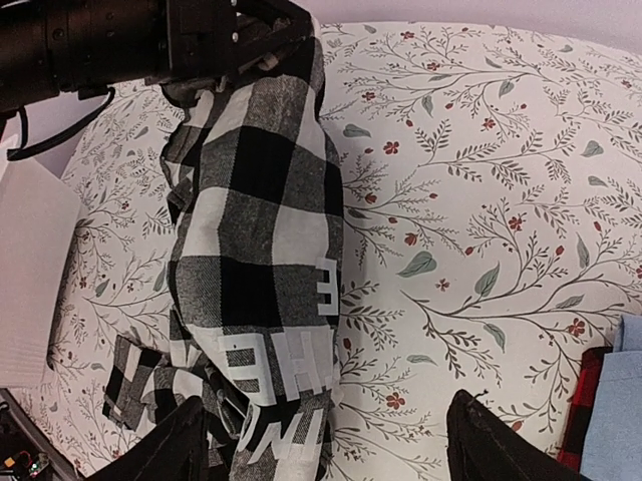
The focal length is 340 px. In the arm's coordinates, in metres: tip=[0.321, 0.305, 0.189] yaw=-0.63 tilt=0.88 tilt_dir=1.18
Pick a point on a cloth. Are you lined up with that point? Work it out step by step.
Cloth: pixel (569, 456)
Where the gripper would land if lowered straight down: (389, 389)
Offset right in the picture: about 0.136 m
Offset up in the picture: about -0.071 m
Picture right, in the arm's axes = (cos(yaw), sin(yaw)) = (cos(-0.63), sin(-0.63)) = (0.808, -0.589)
Picture up, in the arm's axes = (-sin(yaw), cos(yaw)) = (0.589, 0.808)
Move = offset right * picture right + offset up * picture up = 0.136 * (0.808, -0.589) + (-0.071) * (0.589, 0.808) = (0.068, -0.137) m
New position = tip + move = (0.321, 0.305) + (0.068, -0.137) = (0.389, 0.168) m
Length of the move = sqrt(0.068^2 + (-0.137)^2) = 0.153 m
Lined up (within 0.02 m)? 0.153 >= 0.02, so no
